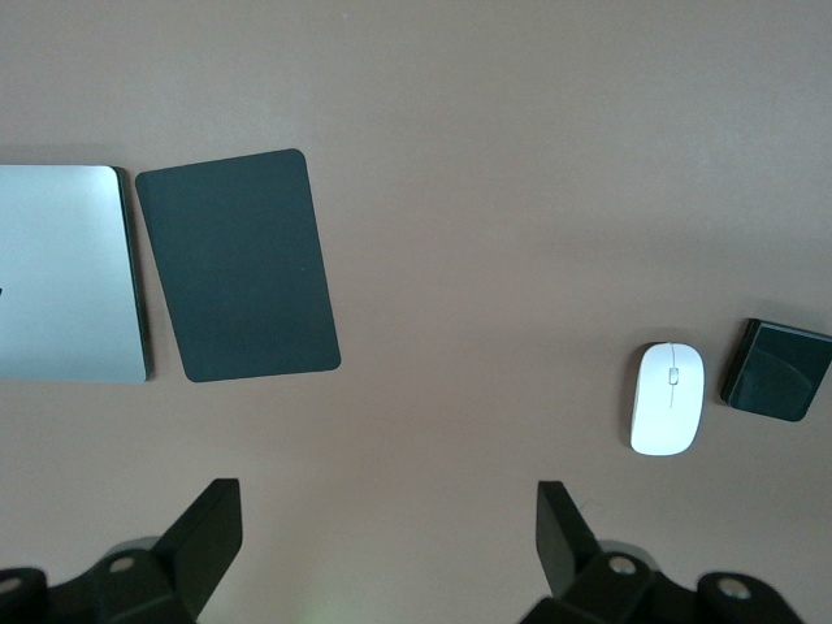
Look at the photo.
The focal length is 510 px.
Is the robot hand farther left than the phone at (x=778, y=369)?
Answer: Yes
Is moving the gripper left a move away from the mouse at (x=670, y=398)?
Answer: Yes
